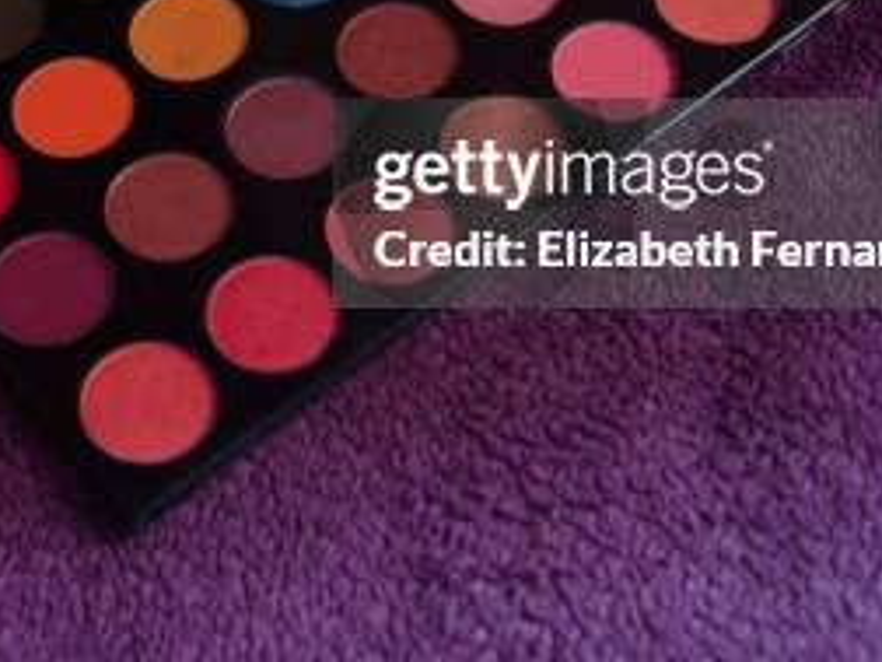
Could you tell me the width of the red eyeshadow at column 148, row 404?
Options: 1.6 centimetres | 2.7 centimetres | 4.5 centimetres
2.7 centimetres
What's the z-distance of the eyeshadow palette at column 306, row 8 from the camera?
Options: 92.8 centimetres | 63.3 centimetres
63.3 centimetres
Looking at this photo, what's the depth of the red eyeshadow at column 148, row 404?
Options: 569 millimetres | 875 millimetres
569 millimetres
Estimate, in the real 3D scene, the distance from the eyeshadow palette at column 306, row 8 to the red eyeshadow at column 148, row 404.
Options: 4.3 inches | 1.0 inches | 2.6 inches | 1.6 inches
4.3 inches
